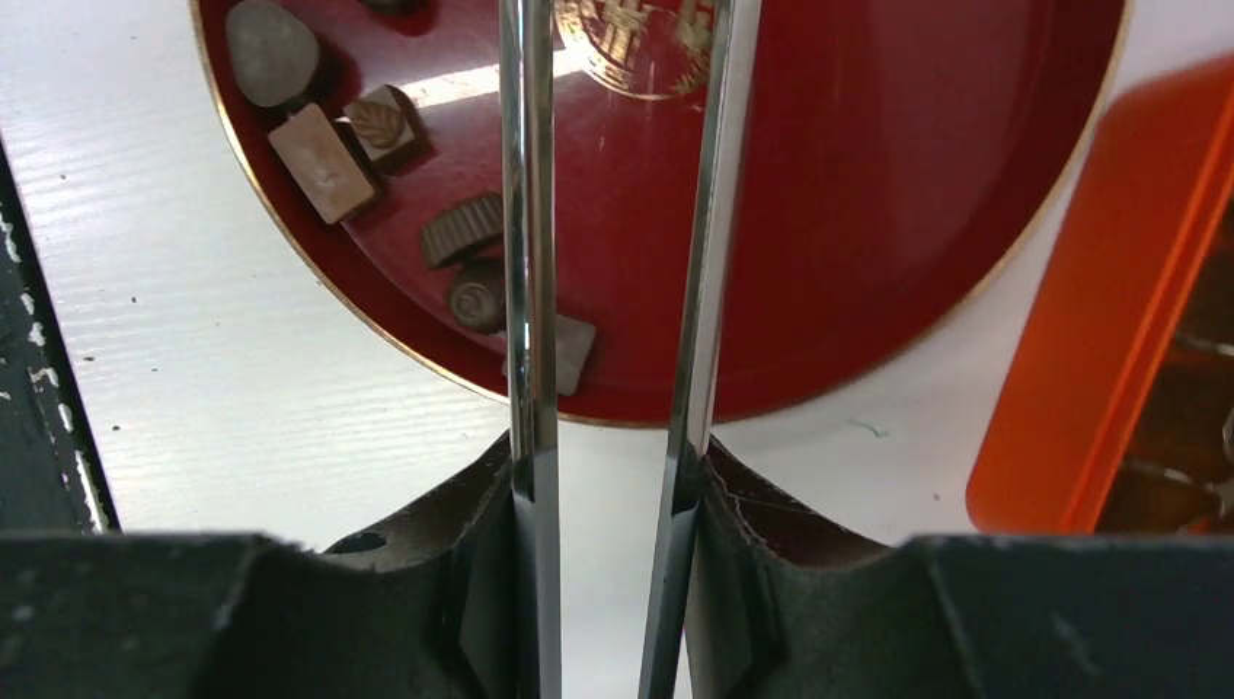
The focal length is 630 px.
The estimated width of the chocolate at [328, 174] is 0.8in.
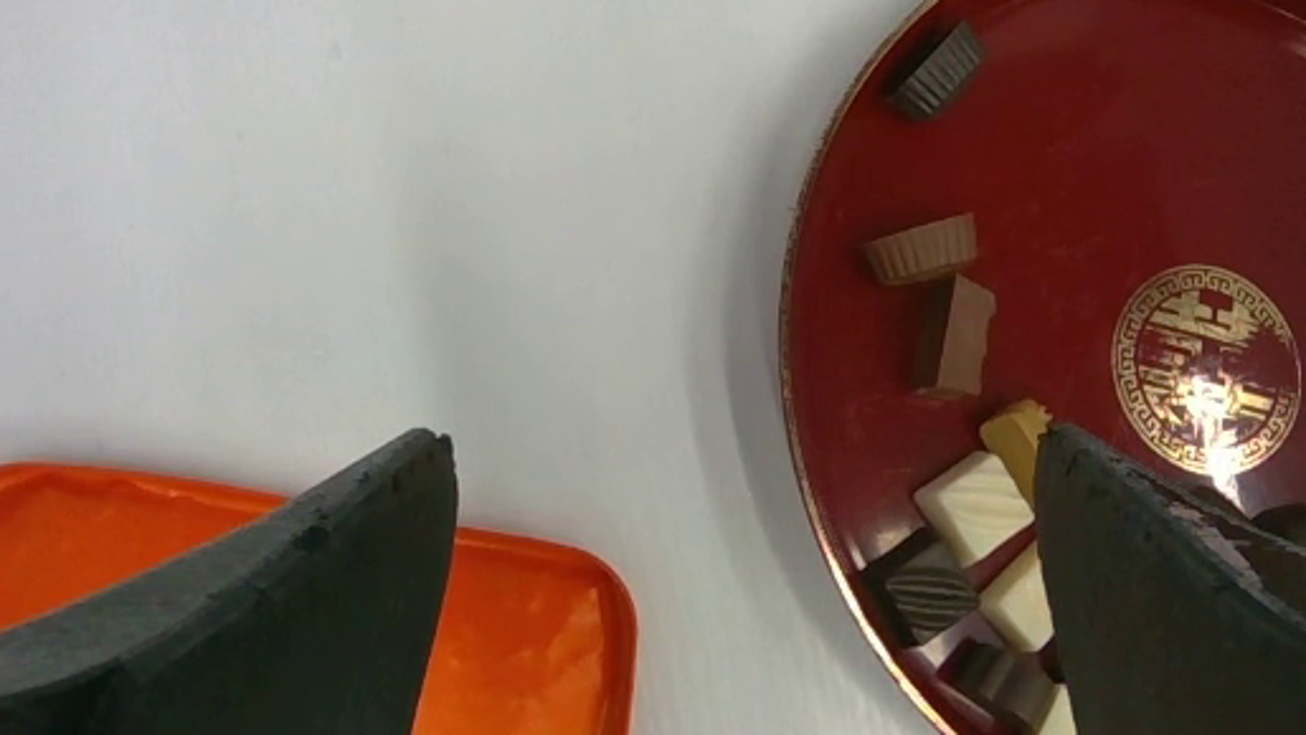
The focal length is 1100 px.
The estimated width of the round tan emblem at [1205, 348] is 2.7in.
